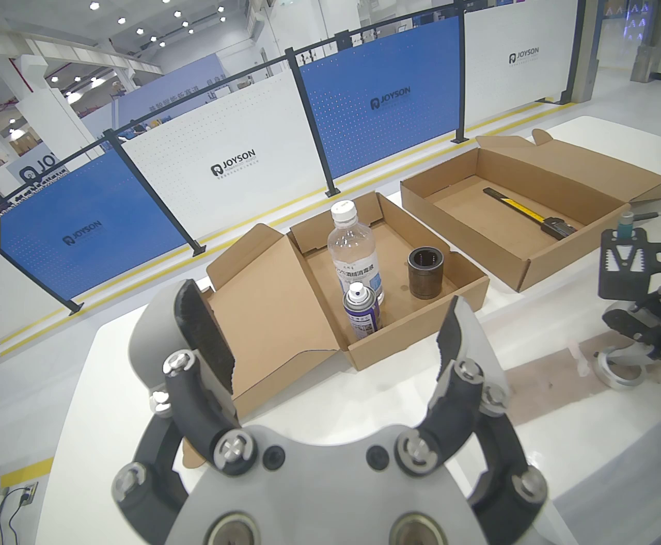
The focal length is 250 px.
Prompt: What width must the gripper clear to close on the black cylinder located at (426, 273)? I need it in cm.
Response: 4.8

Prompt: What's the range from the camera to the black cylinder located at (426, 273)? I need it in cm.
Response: 35.3

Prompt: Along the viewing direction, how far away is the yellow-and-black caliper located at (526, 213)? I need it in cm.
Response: 45.0

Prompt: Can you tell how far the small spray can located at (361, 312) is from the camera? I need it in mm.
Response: 306

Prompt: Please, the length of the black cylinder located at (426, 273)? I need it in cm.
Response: 8.2

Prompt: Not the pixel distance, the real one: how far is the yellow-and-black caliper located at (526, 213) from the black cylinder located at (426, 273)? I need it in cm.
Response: 28.2

